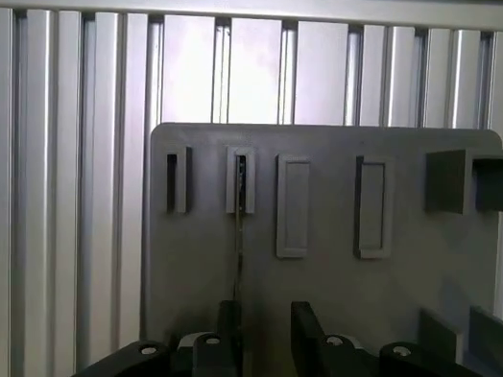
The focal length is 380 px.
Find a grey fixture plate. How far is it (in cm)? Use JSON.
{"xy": [432, 264], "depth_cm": 22.4}
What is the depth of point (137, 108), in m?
0.224
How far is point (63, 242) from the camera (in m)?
0.226
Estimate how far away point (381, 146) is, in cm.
22.0
